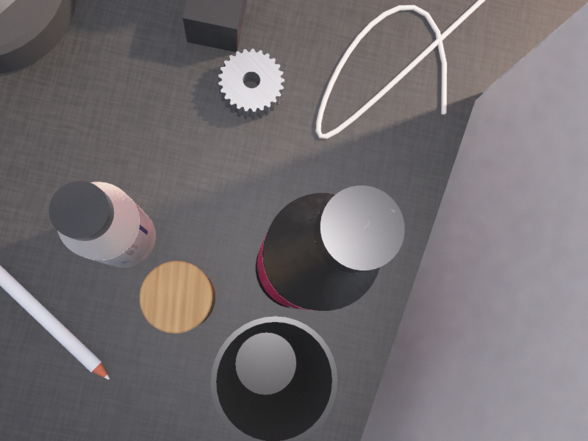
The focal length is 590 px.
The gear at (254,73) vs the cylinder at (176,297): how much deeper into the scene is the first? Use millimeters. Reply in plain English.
It's 68 mm deeper.
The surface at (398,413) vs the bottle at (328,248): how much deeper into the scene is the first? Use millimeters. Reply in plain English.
It's 161 mm deeper.
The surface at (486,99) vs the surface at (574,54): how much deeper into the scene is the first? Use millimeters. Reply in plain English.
It's 126 mm deeper.
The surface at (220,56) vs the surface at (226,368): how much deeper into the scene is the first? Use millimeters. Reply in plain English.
It's 86 mm deeper.
